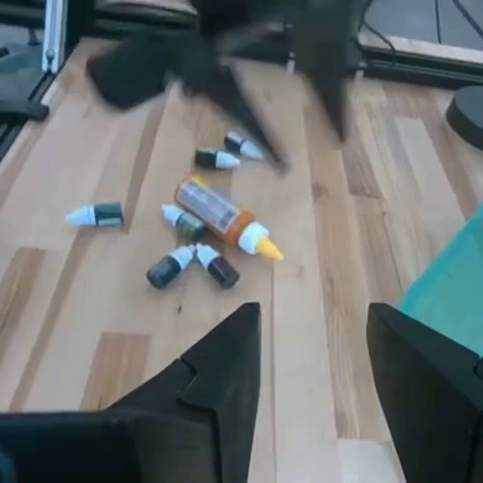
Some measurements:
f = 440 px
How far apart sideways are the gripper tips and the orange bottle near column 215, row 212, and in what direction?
64 millimetres to the left
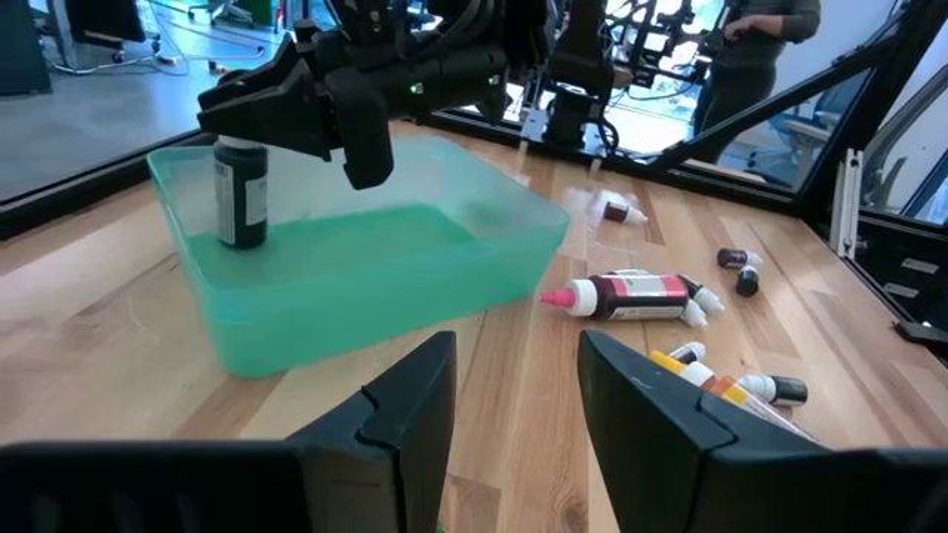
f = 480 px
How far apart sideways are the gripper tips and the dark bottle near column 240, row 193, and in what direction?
181 millimetres to the left
